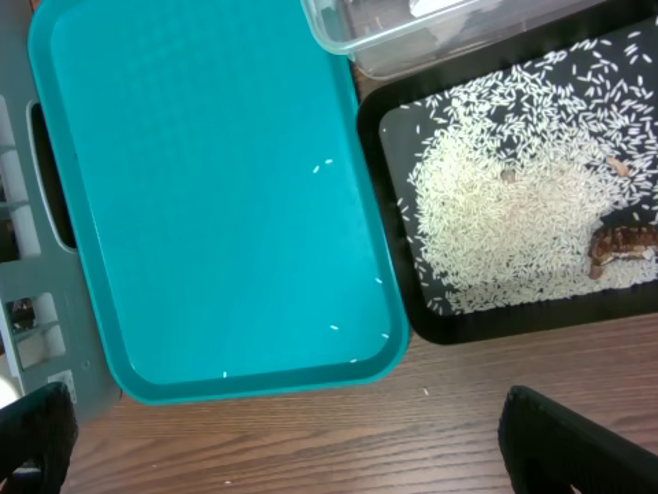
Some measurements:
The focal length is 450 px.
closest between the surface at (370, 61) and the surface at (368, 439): the surface at (370, 61)
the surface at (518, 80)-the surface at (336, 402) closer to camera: the surface at (518, 80)
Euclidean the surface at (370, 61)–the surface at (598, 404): 291 mm
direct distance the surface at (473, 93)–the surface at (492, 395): 226 mm
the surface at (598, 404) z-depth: 335 mm
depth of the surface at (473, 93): 328 mm
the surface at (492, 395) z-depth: 353 mm
